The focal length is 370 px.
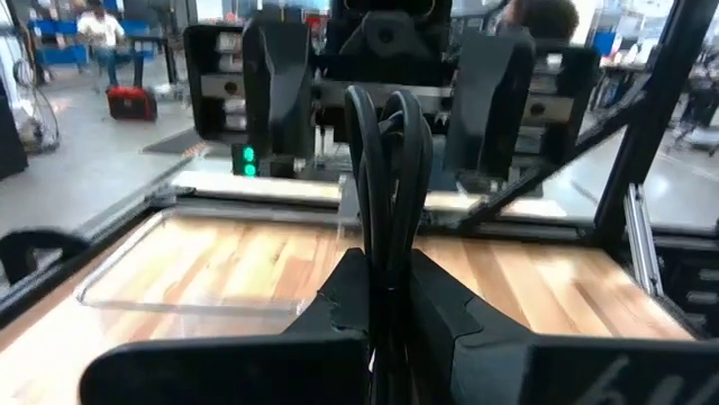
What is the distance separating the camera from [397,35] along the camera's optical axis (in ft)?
0.556

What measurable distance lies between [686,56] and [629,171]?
155 millimetres

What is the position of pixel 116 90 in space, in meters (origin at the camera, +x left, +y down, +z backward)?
(2.819, -1.315, -4.131)

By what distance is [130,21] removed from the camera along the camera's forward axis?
15.605ft

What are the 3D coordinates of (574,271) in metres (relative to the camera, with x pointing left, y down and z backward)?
(-0.305, 0.095, -0.517)

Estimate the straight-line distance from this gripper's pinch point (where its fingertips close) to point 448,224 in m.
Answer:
0.486

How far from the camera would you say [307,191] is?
0.675 metres

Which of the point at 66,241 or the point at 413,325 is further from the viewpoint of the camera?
the point at 66,241

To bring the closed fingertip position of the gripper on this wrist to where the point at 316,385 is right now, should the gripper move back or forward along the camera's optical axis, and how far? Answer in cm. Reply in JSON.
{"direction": "back", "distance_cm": 7.4}

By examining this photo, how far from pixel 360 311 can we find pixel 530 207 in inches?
26.07

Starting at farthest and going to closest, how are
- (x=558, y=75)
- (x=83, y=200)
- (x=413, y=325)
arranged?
1. (x=83, y=200)
2. (x=558, y=75)
3. (x=413, y=325)

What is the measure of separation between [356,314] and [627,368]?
42mm

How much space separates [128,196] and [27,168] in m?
1.086

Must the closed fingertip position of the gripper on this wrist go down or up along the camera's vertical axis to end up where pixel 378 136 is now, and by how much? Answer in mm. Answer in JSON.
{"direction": "up", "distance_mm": 37}

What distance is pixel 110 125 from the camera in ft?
13.359

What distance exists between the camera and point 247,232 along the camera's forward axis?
56.7 centimetres

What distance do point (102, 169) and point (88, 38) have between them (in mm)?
2939

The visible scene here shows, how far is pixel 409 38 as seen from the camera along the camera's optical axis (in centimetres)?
16.9

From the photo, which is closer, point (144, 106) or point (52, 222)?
point (52, 222)

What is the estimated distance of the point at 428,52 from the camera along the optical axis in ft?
0.553

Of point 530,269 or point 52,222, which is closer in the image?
point 530,269

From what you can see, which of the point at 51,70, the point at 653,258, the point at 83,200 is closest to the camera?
the point at 653,258

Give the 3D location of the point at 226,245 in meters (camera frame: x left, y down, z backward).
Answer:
(0.196, 0.059, -0.525)

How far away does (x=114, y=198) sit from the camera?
8.227 feet

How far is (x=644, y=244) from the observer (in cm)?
50.6

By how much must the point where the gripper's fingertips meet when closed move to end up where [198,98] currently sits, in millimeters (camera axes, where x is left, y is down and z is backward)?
(89, -71, -65)

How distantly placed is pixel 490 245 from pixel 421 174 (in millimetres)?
507
